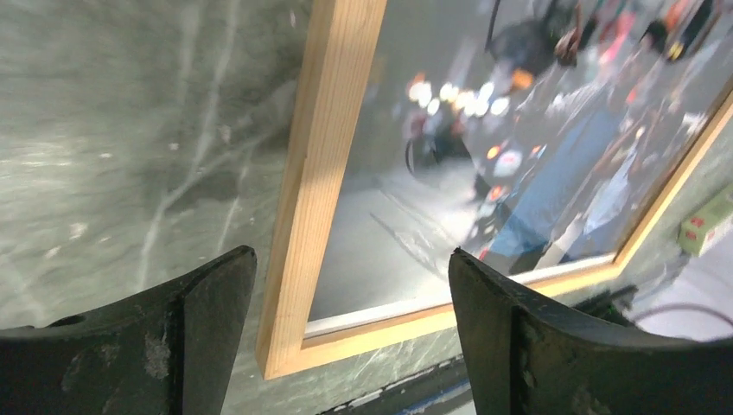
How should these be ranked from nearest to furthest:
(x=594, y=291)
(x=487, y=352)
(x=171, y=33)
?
(x=487, y=352) → (x=171, y=33) → (x=594, y=291)

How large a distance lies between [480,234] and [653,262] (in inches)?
18.86

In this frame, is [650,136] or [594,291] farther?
[594,291]

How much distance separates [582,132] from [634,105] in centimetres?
5.9

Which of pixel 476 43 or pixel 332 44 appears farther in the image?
pixel 476 43

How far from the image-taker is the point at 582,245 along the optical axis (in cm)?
37.3

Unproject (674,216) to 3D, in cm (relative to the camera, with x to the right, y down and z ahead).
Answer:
(42.8, 0.9, 51.0)

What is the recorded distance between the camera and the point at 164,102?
136 millimetres

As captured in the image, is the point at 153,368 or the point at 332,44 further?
the point at 332,44

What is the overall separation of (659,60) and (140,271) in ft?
1.17

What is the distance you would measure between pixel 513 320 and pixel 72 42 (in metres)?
0.15

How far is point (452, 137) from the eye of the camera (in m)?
0.21

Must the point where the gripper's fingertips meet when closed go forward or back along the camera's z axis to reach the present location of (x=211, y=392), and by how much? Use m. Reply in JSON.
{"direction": "back", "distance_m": 0.042}

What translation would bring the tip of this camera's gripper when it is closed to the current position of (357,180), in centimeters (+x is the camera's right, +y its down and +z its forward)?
(0.2, -3.2, 4.1)

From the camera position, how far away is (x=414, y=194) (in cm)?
21.6

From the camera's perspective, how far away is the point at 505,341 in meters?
0.09

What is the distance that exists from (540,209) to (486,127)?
11.5 centimetres

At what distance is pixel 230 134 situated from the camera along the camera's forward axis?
15.3 cm

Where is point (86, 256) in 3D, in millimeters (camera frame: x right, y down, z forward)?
(-114, 19, 151)

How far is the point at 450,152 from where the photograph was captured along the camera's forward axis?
21.1cm

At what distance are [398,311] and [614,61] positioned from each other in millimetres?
221

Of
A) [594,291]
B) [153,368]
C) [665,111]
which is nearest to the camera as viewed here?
[153,368]

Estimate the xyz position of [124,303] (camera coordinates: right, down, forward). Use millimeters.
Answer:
(-56, 22, 87)

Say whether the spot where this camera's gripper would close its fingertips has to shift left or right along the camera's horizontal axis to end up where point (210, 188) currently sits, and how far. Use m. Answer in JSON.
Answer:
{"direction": "left", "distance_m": 0.061}

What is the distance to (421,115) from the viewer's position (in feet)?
0.62

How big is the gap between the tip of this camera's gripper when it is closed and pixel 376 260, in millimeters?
84

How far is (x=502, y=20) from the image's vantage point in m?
0.18
